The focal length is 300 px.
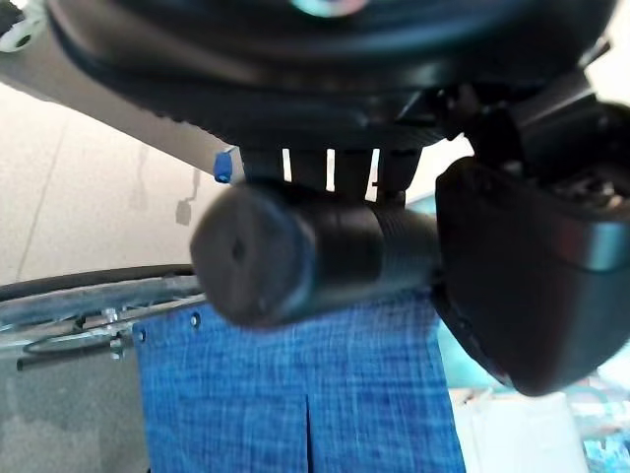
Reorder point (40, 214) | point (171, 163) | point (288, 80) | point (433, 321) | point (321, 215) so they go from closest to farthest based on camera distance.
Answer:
1. point (288, 80)
2. point (321, 215)
3. point (433, 321)
4. point (40, 214)
5. point (171, 163)

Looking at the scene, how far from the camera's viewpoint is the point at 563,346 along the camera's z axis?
63 millimetres

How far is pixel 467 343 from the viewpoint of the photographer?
0.092 meters

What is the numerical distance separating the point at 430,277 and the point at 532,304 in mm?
45

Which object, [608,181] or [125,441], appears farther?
[125,441]

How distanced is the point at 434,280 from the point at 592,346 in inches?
2.18

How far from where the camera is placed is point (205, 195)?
865 mm

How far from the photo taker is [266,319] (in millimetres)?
68

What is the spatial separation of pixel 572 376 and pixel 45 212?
2.528 ft

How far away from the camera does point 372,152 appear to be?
0.348 ft

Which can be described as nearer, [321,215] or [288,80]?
[288,80]

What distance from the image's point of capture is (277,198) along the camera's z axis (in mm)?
66

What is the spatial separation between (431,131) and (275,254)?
0.048 meters

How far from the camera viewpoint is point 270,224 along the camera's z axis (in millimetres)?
65

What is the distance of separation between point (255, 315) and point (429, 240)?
0.222 ft

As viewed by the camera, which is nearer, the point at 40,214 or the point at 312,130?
the point at 312,130

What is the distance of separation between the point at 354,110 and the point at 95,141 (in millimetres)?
829

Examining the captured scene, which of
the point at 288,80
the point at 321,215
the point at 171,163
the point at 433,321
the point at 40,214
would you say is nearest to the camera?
the point at 288,80

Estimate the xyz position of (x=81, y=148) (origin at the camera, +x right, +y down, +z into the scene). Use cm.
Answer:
(-52.8, -21.0, 63.8)

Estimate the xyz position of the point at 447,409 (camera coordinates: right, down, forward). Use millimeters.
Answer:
(65, 89, 164)

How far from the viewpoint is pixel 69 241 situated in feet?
1.896

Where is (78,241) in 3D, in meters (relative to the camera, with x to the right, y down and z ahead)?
(-0.493, -0.010, 0.589)

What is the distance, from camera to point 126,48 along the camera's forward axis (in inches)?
1.66
